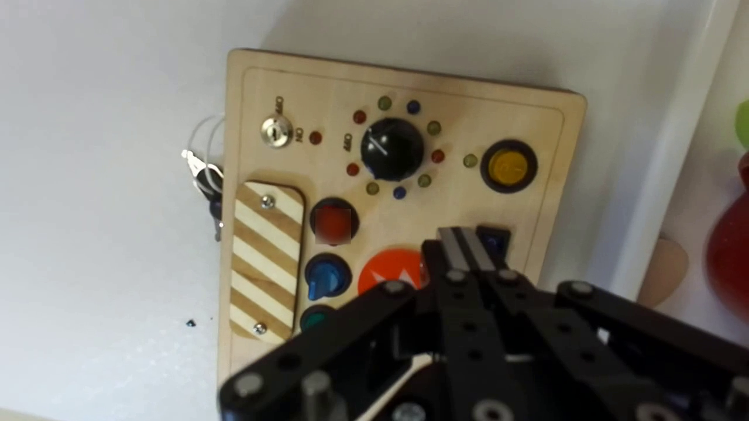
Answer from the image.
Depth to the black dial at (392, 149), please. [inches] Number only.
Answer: 6.9
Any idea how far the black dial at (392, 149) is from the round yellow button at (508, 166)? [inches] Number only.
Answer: 1.9
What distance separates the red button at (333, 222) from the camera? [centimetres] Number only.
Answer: 19.4
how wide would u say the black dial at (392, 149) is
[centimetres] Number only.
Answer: 2.6
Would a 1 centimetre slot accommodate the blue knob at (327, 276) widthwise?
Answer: no
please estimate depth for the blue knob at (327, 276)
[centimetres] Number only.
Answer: 20.0
